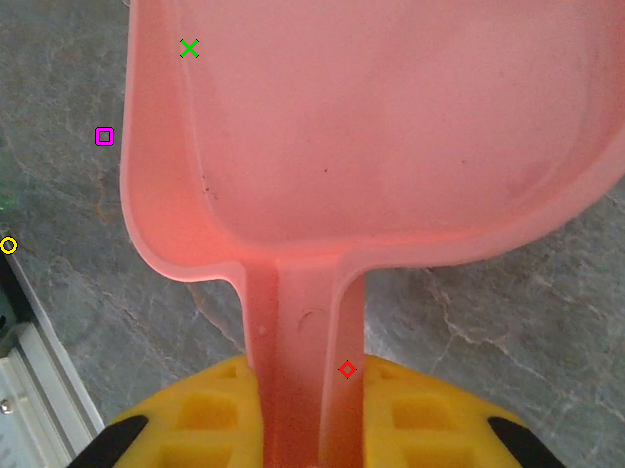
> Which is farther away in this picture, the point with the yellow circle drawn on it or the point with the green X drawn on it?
The point with the yellow circle drawn on it.
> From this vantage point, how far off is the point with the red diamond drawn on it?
7.7 cm.
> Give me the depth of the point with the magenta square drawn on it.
20.5 cm.
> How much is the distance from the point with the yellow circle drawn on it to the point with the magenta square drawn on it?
12.2 cm.
